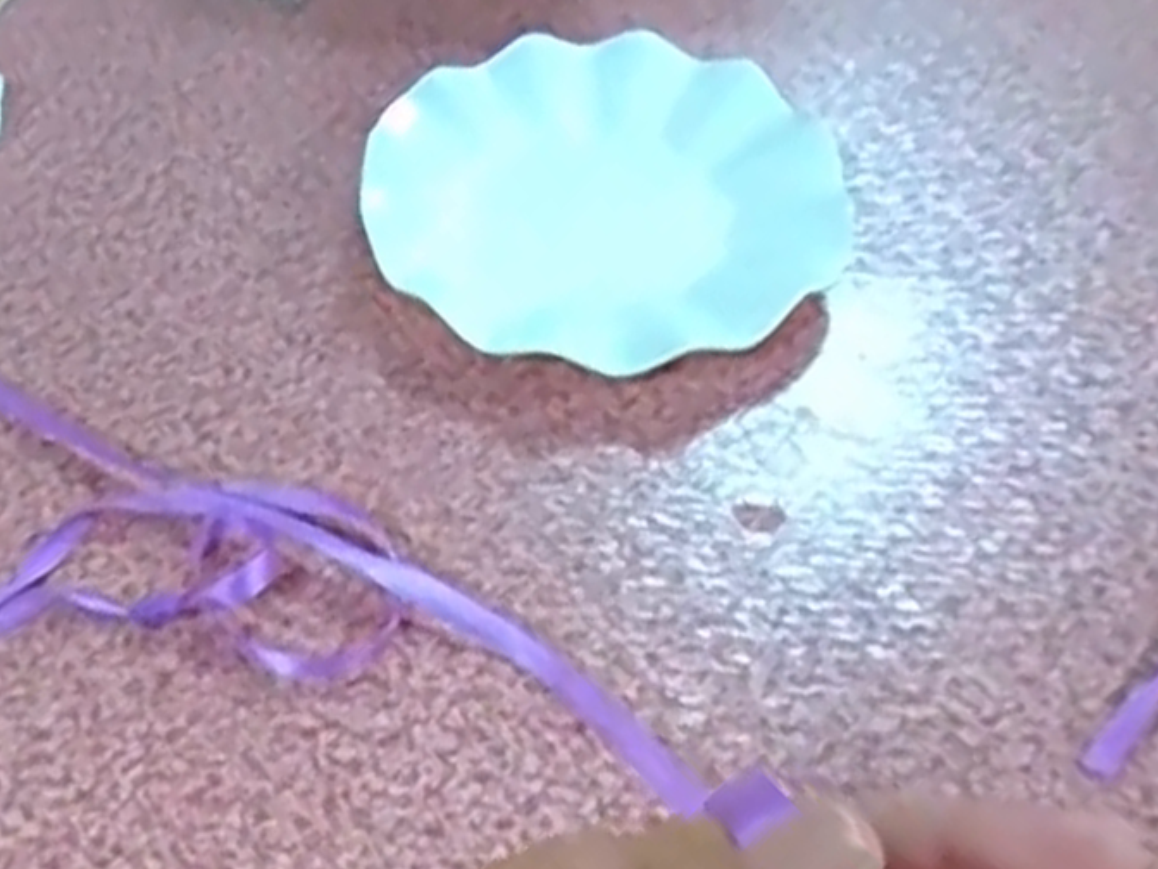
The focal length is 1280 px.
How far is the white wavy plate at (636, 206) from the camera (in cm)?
50.8
